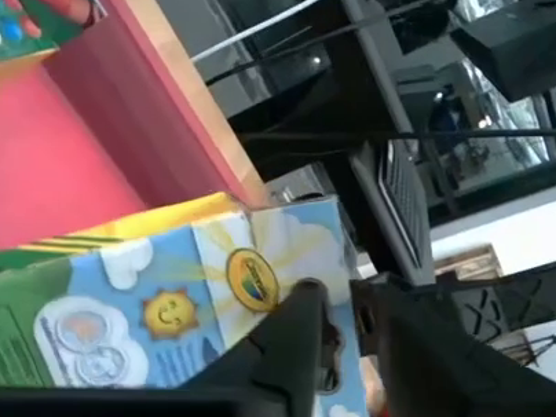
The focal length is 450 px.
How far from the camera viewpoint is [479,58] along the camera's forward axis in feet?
2.137

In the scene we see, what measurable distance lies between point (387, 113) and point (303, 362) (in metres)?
0.580

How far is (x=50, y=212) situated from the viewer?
0.234m

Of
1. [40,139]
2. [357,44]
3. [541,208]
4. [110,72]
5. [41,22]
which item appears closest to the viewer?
[41,22]

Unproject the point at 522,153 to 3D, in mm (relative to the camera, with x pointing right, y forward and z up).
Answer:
(1850, 3268, 418)

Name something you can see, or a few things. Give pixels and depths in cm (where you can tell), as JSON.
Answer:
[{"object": "pink tray", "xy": [24, 150], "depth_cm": 23.4}, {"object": "crayon box", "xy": [121, 321]}]

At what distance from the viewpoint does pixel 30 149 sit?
23.8 centimetres

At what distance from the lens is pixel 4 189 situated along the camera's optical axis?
216 mm

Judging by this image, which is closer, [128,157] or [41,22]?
[41,22]

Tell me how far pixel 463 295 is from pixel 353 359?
0.226m

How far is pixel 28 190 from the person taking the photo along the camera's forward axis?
228 millimetres

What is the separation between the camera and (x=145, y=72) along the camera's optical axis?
10.57 inches

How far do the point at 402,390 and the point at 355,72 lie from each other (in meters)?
0.569

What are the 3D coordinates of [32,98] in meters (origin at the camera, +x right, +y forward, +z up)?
(-0.133, 0.251, 0.060)

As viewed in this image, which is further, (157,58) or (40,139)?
(157,58)

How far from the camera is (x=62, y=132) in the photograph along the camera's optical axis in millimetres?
261

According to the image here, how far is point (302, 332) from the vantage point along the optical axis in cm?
7.6

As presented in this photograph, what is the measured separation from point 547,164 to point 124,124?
3595 millimetres
